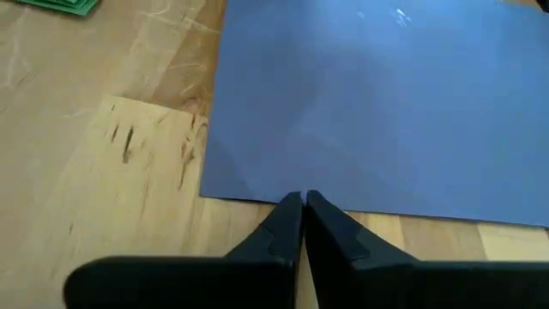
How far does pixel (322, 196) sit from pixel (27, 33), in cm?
roughly 12.1 cm

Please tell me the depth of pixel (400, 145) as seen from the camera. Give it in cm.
roughly 12.2 cm

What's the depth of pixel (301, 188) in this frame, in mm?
roughly 104 mm

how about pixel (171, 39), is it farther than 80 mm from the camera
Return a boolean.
true

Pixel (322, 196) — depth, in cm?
roughly 10.0 cm

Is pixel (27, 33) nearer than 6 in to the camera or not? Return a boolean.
true

